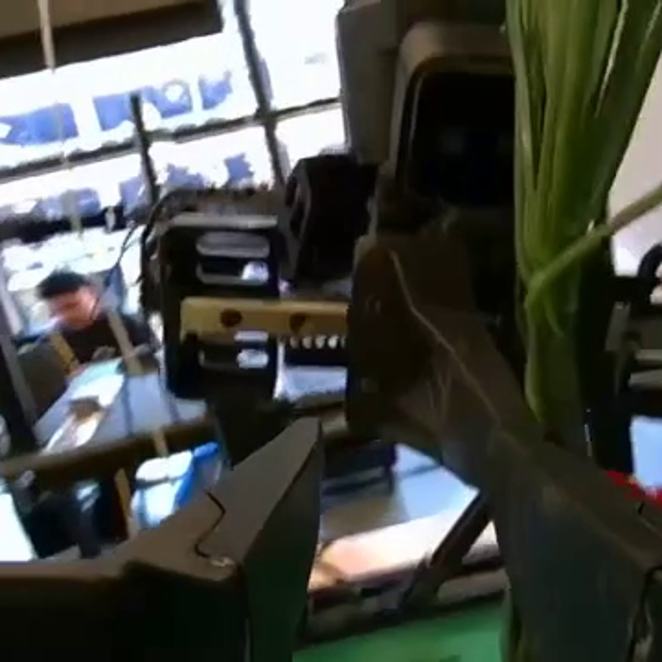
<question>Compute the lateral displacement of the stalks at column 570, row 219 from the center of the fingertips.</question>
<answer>From here, 3.0 cm to the right.</answer>
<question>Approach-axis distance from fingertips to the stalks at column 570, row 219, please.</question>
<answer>Estimated 1.7 cm.</answer>
